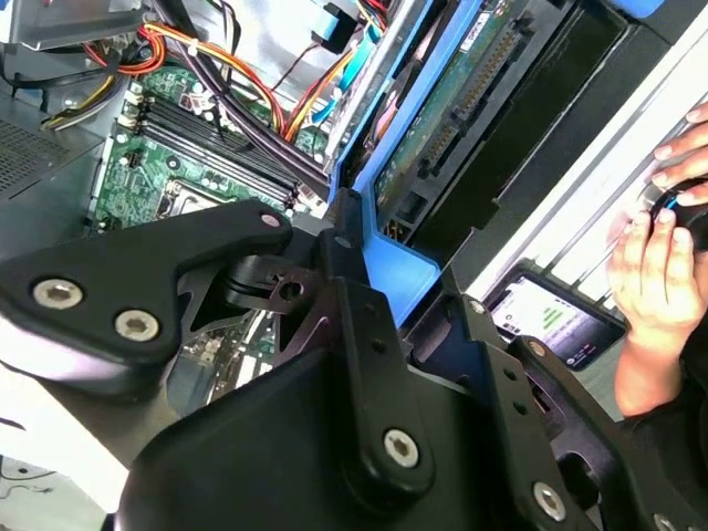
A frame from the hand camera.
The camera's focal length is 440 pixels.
### the depth at the disk located at 454,100? Answer in a sentence.
The disk located at 454,100 sits about 12 cm away.

### Which is farther away in this picture, the point at 451,514 or the point at 201,185? Tell me briefly.
The point at 201,185, I'd say.

### Which sits further from the lens, the point at 211,306 or the point at 21,361? Answer in a sentence.
The point at 211,306 lies farther out.

### the depth at the point at 633,485? Answer in a sentence.
It's 8 cm away.

